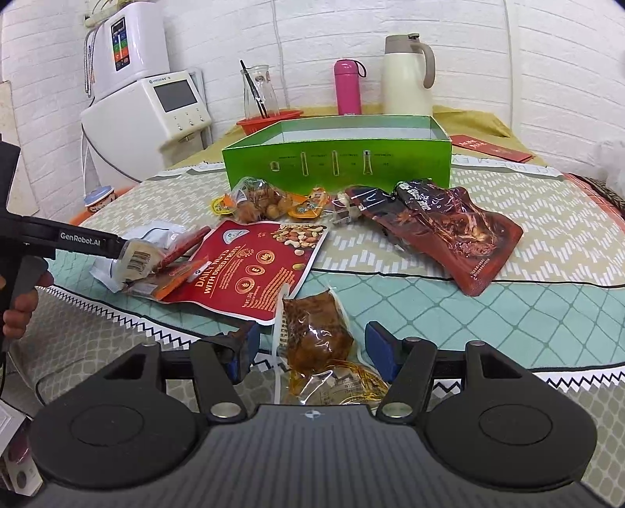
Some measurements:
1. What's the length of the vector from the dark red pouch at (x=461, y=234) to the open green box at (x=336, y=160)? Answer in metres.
0.164 m
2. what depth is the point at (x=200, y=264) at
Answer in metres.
0.227 m
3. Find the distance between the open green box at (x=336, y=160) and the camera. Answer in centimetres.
31.5 cm
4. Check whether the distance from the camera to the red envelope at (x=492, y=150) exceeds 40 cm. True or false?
true
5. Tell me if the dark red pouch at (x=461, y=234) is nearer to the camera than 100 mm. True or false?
false
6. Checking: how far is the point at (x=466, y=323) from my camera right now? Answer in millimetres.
161 mm
